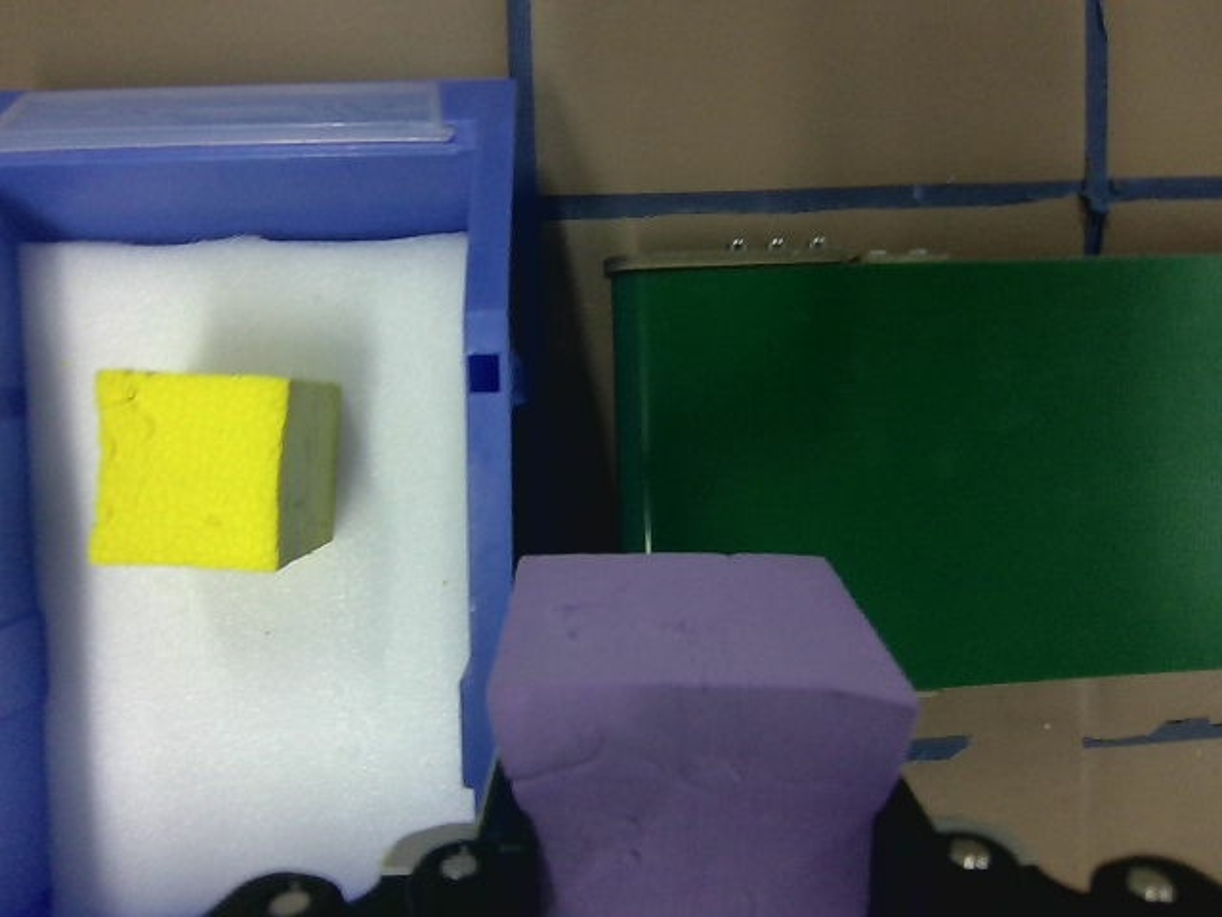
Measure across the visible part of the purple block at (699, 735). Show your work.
Real size ≈ 6.0 cm
Edges: (495, 735), (911, 735)
Size in the image = 911 - 495 = 416 px
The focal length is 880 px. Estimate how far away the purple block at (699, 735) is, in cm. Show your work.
Distance = focal length * real size / size in the image = 880 * 6.0 / 416 = 12.7 cm
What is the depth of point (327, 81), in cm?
35.7
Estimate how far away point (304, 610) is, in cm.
33.7
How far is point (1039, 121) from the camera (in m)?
0.373
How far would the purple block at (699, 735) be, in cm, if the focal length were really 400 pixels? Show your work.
Distance = focal length * real size / size in the image = 400 * 6.0 / 416 = 5.8 cm
